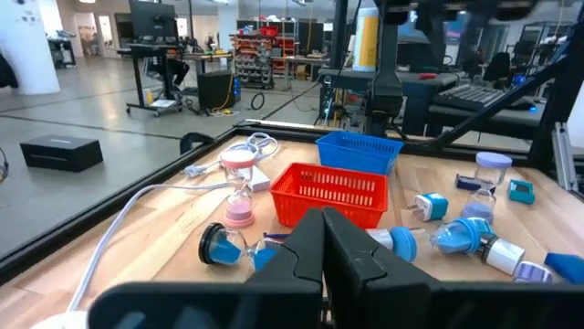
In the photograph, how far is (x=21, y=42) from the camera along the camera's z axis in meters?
4.317

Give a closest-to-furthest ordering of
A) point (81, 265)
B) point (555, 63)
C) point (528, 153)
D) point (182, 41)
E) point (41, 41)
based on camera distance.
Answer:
1. point (81, 265)
2. point (555, 63)
3. point (528, 153)
4. point (182, 41)
5. point (41, 41)

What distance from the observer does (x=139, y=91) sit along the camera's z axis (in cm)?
416.3

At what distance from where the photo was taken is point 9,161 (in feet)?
8.703

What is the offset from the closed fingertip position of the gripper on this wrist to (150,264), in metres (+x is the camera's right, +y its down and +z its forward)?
(-0.173, 0.091, 0.222)

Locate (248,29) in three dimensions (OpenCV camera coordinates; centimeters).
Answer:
(-78.3, -233.6, 500.2)

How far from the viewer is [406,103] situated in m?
1.013

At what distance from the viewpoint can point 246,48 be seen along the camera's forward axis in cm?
517.1

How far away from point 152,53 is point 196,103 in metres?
1.001

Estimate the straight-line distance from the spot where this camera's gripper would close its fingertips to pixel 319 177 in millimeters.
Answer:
359

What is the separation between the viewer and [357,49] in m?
1.091

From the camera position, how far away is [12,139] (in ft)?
10.333

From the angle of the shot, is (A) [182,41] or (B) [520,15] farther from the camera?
(A) [182,41]

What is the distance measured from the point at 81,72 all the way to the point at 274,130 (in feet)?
21.917

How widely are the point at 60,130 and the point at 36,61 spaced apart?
195.1cm

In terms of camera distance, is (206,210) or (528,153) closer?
(206,210)

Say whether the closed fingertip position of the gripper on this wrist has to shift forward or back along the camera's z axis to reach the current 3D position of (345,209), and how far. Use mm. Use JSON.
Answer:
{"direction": "forward", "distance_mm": 252}

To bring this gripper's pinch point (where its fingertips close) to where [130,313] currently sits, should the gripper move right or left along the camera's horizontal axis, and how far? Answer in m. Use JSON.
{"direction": "left", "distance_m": 0.030}

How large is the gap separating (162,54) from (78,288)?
4281 millimetres

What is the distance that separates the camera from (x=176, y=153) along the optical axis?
2.991 meters

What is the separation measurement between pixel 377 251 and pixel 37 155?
3391 millimetres

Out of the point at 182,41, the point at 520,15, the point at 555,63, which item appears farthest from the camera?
the point at 182,41

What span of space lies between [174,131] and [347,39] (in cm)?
307.2

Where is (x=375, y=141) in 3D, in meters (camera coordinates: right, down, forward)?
(0.167, -0.054, 0.610)

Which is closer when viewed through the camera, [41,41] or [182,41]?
[182,41]

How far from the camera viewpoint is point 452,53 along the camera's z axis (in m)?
1.297

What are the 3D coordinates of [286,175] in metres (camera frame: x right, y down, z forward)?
(-0.012, 0.012, 0.448)
